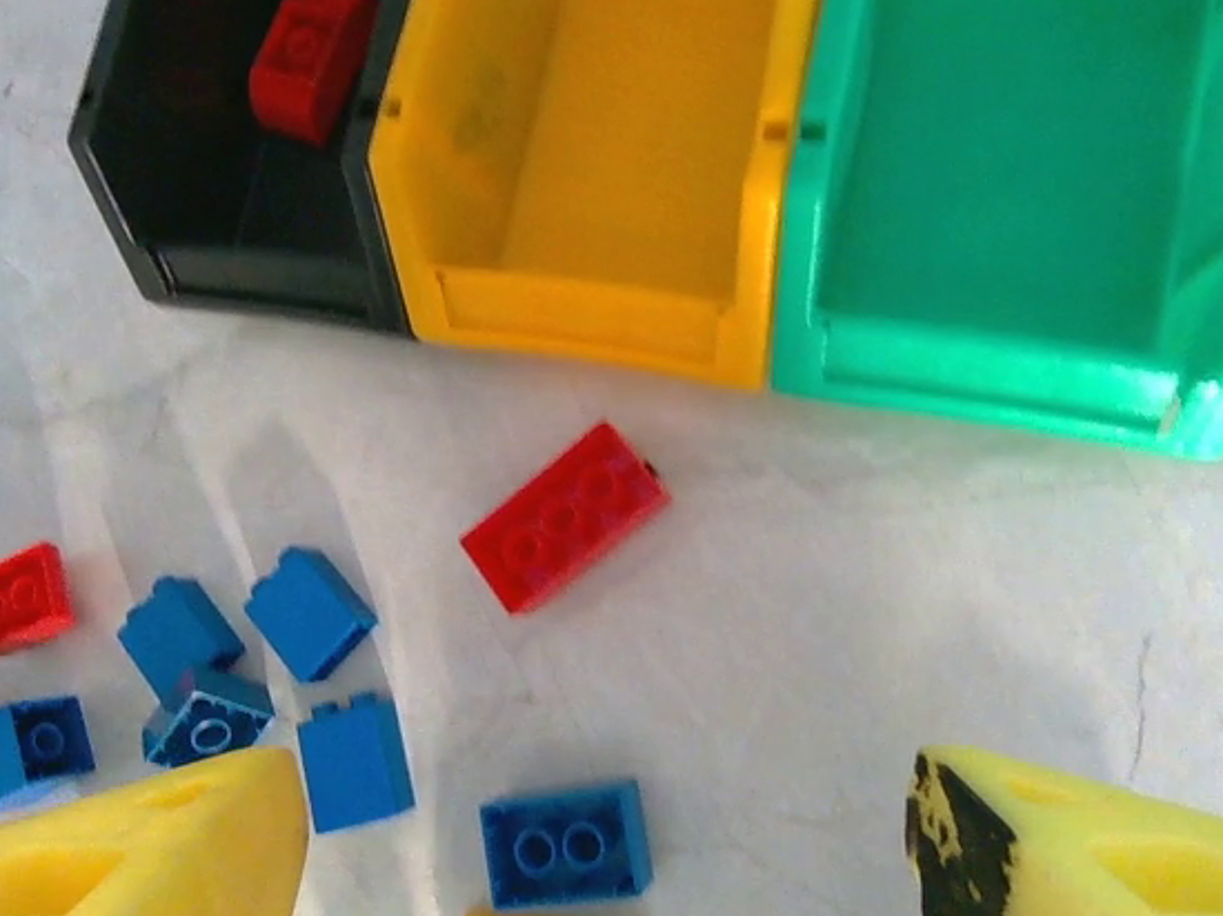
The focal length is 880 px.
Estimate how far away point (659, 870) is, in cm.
27.9
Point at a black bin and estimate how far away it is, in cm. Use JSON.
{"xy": [223, 272], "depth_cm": 32.0}
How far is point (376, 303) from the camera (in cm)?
29.7
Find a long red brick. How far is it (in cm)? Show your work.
Location: (565, 514)
Edges: (489, 584), (639, 458)
Size in pixels = √((639 − 489)² + (584 − 458)²) = 196 px
Physical size ≈ 6.4 cm
Distance from the camera = focal length × physical size / size in pixels = 880 × 6.4 / 196 = 28.7 cm
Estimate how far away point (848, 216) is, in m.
0.292
